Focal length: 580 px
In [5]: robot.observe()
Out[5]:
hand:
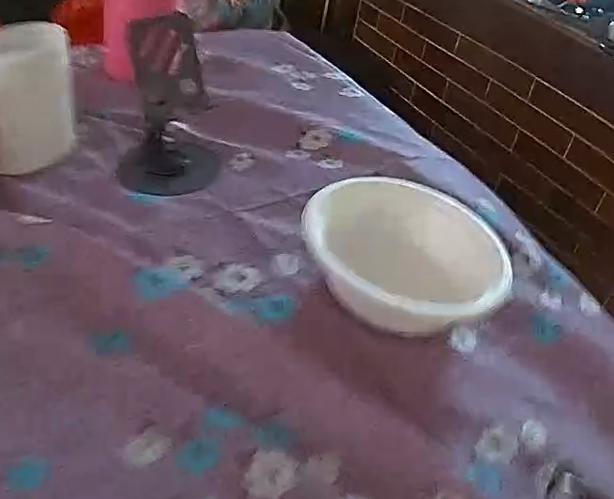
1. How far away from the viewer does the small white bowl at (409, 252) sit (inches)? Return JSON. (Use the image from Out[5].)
{"estimate_in": 15.8}
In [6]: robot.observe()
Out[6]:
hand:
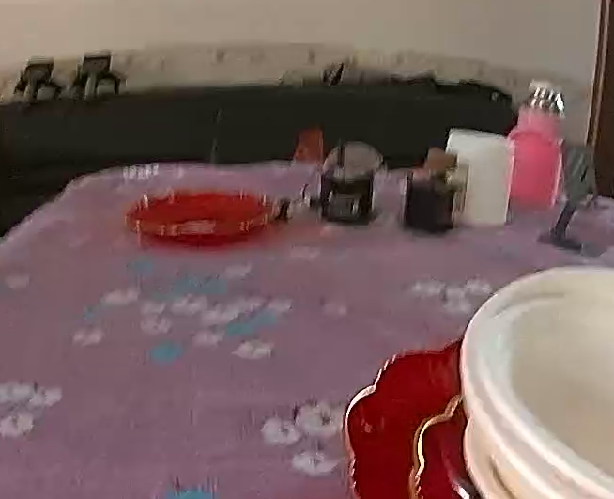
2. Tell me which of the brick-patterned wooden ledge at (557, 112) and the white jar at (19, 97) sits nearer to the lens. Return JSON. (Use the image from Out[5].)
{"estimate": "white jar"}
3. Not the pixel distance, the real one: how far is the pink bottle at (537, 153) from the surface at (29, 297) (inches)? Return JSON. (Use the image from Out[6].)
{"estimate_in": 26.9}
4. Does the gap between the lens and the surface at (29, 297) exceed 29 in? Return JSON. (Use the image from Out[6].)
{"estimate": false}
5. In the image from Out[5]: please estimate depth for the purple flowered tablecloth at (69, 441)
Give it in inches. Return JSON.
{"estimate_in": 10.1}
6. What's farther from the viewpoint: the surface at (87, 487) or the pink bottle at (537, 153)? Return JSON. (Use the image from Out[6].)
{"estimate": "pink bottle at (537, 153)"}
